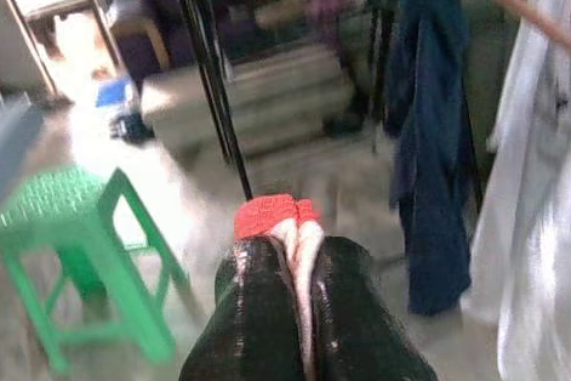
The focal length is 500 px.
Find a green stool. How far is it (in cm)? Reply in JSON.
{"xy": [61, 211], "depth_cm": 93.5}
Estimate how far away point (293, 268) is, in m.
0.085
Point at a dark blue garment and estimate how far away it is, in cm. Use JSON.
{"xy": [427, 115], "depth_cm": 74.8}
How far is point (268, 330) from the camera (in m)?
0.066
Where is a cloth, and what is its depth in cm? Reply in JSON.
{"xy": [548, 249], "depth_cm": 66.8}
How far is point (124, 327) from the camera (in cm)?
105.4
